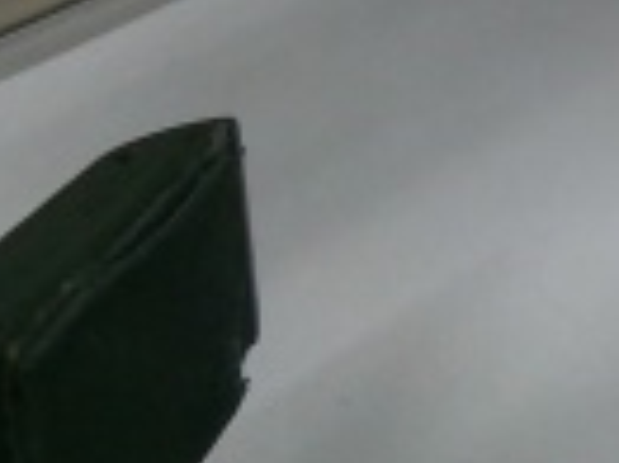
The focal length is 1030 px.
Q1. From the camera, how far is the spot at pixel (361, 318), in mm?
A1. 135 mm

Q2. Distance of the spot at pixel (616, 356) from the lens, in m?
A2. 0.126 m

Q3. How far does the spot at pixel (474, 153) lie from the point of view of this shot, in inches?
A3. 5.6 in

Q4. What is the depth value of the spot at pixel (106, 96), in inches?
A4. 6.2 in

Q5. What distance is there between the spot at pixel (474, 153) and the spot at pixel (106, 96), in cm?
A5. 5.4 cm

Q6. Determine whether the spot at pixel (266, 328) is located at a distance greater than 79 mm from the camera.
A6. Yes

